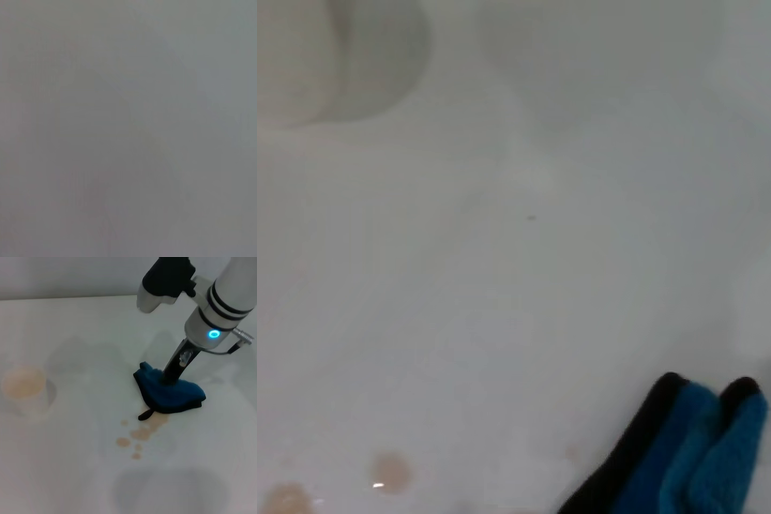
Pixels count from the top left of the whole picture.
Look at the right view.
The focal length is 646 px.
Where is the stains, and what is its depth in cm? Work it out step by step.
Position in the image: (391, 471)
Edges: (372, 473), (411, 473)
Span in pixels = 411 - 372 = 39 px
True span: about 1.4 cm
Distance = focal length * true span / span in pixels = 646 * 1.4 / 39 = 23.2 cm
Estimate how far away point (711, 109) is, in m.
0.259
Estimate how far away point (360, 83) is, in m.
0.270
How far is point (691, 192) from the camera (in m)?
0.252
